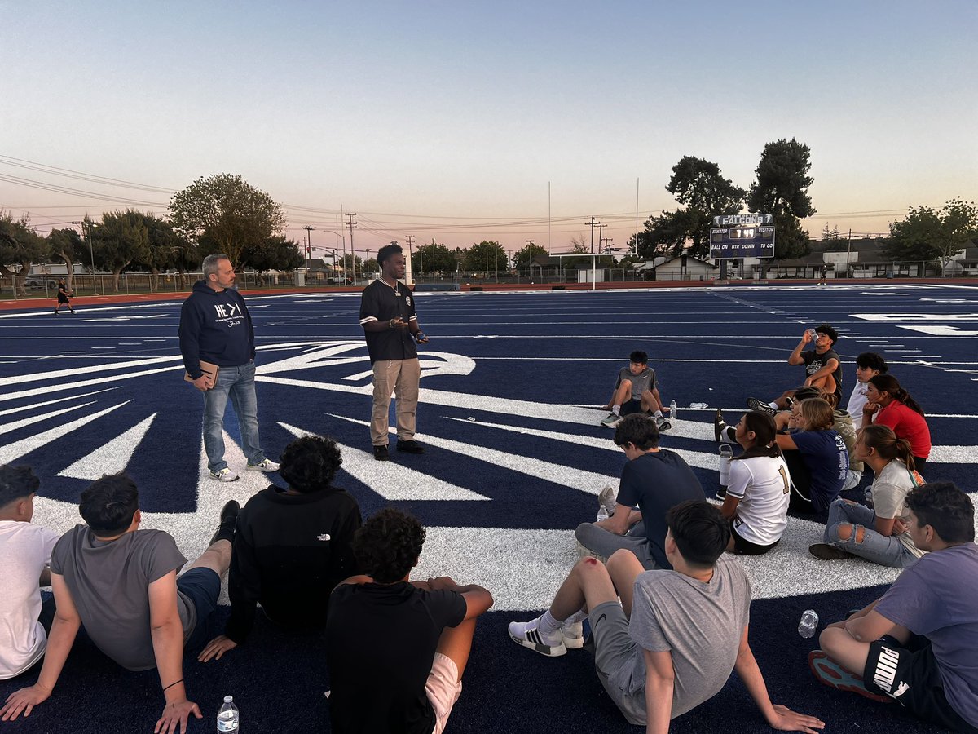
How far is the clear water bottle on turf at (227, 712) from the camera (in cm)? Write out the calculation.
Opposite edges: (228, 695), (227, 733)
Actual span ≈ 17.1 cm
Span in pixels = √((228 − 227)² + (733 − 695)²) = 38 px
Focal length ≈ 580 px
Depth = focal length × actual span / span in pixels = 580 × 17.1 / 38 = 261.0 cm
